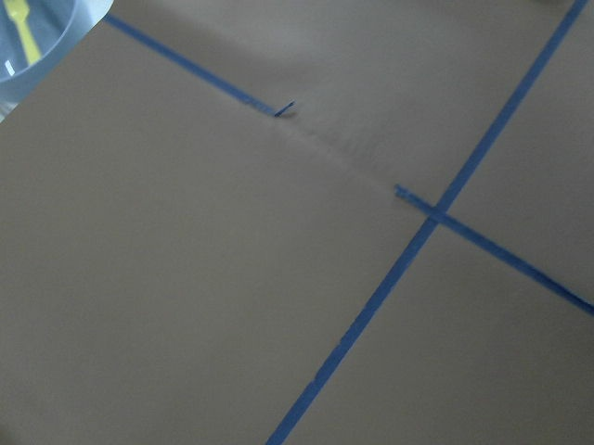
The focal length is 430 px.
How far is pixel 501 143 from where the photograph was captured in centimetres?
36.2

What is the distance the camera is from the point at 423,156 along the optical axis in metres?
0.37

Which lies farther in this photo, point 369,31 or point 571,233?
point 369,31

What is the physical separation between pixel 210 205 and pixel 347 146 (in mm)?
131

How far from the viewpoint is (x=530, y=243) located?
13.16 inches

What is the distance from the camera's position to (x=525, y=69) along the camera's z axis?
38.0 cm

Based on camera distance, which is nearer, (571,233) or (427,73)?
(571,233)

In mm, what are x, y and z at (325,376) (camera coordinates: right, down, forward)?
(21, 114, 323)

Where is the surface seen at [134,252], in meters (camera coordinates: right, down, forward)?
(-0.141, 0.024, 0.373)

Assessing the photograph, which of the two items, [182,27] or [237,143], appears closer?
[237,143]

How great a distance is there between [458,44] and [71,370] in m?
0.44

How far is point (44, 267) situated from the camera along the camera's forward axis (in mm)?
379

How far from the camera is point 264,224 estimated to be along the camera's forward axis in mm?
366

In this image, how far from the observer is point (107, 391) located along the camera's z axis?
0.34 m

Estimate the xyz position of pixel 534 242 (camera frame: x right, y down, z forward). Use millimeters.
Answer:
(183, 14, 334)

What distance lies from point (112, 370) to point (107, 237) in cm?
11.2

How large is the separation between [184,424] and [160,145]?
241 millimetres

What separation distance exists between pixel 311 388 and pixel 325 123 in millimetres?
224

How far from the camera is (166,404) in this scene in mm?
331

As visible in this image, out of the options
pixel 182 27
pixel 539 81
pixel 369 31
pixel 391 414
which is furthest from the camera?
pixel 182 27

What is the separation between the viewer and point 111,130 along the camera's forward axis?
16.27 inches

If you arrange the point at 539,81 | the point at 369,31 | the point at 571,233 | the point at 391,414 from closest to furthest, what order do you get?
the point at 391,414
the point at 571,233
the point at 539,81
the point at 369,31

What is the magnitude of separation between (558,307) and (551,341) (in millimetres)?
26
